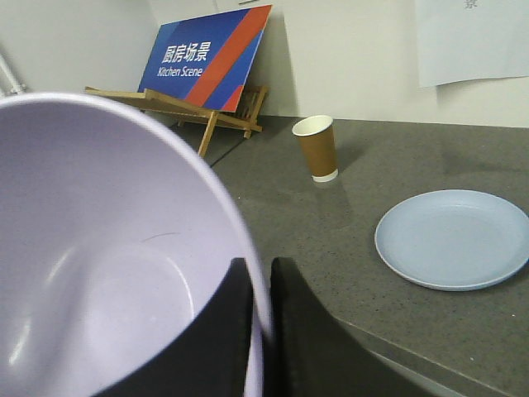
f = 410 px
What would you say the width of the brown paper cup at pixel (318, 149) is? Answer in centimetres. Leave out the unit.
7.2

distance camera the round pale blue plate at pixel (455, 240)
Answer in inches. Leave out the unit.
26.0

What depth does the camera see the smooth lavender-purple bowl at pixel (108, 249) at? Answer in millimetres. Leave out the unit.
163

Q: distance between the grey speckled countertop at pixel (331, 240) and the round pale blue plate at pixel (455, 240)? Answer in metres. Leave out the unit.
0.207

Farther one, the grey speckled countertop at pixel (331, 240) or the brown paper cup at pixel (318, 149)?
brown paper cup

